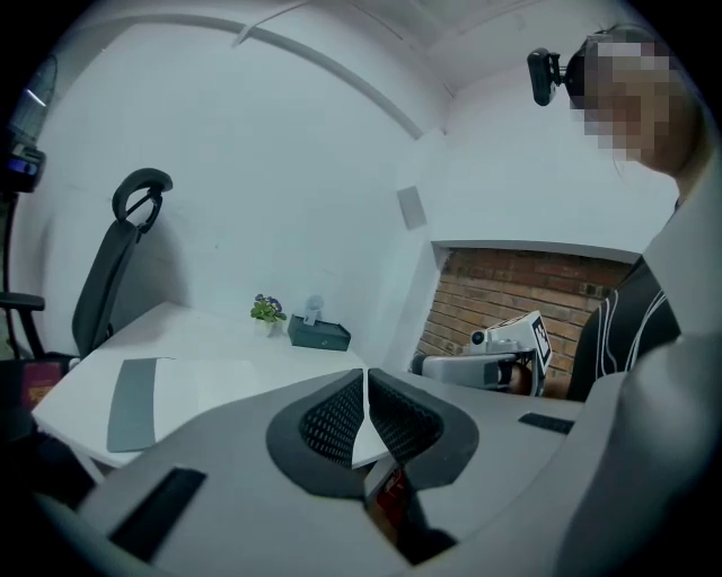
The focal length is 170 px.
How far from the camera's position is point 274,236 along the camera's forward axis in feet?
1.982

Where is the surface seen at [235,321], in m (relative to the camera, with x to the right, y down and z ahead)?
(-0.484, 0.134, 0.555)

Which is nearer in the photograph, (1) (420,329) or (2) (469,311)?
(2) (469,311)

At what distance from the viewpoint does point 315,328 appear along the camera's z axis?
0.650m

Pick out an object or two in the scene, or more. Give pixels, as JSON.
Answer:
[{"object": "notebook", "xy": [182, 388]}]

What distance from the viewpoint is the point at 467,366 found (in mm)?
125

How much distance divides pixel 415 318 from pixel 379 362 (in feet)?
0.986

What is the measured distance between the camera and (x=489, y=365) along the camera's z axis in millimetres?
122

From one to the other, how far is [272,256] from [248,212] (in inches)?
7.52

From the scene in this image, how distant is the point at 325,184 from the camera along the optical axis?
666mm

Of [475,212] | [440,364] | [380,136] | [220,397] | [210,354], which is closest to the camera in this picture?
[440,364]

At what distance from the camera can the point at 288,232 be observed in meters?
0.628

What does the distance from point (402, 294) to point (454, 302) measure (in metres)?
0.274

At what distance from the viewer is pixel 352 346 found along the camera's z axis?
2.861ft

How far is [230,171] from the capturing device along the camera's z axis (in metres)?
0.463

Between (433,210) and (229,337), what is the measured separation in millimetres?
1052

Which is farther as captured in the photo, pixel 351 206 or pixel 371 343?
pixel 371 343

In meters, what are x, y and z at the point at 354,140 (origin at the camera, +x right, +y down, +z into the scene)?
(-0.036, -0.727, 0.688)
